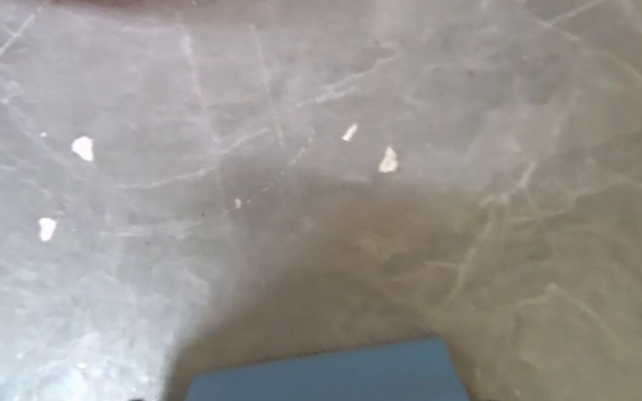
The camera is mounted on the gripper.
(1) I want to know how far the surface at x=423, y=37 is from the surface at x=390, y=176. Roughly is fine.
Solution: About 28 mm.
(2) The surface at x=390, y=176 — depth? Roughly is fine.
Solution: About 102 mm.
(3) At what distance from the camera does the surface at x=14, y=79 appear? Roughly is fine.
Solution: About 103 mm.
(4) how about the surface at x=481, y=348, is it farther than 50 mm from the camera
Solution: Yes.
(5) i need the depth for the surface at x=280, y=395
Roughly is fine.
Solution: About 95 mm.
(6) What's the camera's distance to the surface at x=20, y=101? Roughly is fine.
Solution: About 103 mm.
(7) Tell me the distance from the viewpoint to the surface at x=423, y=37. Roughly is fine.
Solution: About 100 mm.
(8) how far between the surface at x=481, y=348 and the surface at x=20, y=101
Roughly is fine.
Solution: About 109 mm.
